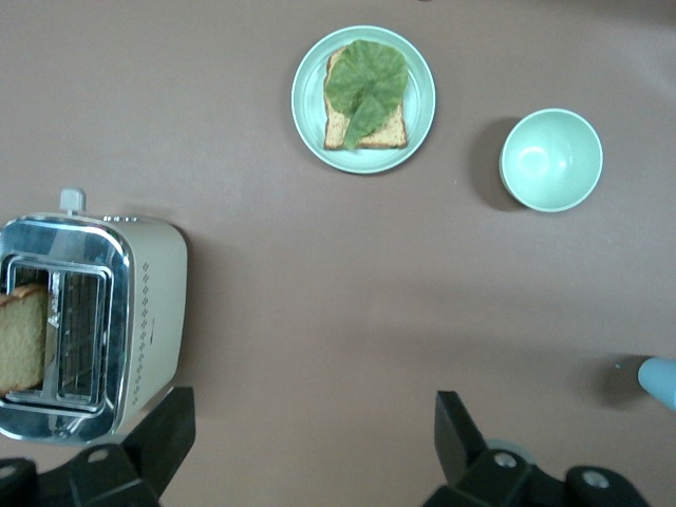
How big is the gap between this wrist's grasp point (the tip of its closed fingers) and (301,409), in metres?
0.495

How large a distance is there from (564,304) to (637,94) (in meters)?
0.322

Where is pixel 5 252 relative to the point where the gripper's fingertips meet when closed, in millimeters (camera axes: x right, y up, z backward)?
(-339, 68, -258)

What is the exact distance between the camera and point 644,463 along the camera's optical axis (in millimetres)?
635

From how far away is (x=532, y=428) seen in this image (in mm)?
630

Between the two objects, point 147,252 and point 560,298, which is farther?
point 560,298

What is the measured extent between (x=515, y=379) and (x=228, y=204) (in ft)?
1.666

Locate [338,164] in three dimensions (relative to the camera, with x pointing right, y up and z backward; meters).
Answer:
(-0.004, 0.133, -0.581)

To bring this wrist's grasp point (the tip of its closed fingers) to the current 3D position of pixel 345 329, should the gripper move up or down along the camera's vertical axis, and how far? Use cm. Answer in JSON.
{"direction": "down", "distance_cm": 4.4}

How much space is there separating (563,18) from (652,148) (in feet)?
0.750

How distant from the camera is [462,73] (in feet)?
1.921

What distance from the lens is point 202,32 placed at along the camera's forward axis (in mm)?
580

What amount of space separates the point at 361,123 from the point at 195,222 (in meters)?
0.279

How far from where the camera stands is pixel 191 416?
148 mm

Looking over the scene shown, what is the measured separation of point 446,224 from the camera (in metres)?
0.604

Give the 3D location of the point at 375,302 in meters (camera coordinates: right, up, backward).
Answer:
(0.051, -0.066, -0.613)

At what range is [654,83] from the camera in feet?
1.926

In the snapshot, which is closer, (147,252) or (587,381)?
(147,252)

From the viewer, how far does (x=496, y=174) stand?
23.53 inches

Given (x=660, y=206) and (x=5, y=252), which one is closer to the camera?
(x=5, y=252)

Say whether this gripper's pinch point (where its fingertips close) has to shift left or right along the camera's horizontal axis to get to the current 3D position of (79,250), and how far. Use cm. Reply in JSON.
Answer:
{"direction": "left", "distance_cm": 26.4}

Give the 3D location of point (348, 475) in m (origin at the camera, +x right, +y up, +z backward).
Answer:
(0.010, -0.340, -0.636)

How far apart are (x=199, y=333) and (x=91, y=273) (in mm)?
218

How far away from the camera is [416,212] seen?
23.71 inches

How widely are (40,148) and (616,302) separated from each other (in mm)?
885
